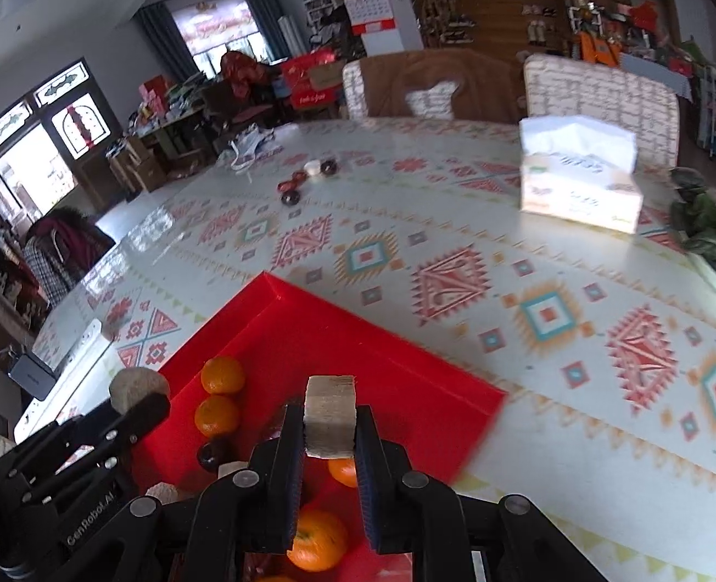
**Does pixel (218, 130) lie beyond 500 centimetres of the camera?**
No

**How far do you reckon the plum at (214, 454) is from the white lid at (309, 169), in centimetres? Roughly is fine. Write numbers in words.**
Forty-five centimetres

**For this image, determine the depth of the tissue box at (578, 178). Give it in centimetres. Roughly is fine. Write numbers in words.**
Twenty-eight centimetres

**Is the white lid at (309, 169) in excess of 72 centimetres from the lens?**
No

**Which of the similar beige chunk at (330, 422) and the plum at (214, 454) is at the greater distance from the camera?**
The plum

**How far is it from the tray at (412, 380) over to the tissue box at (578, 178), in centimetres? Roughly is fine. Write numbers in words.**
Twenty-six centimetres

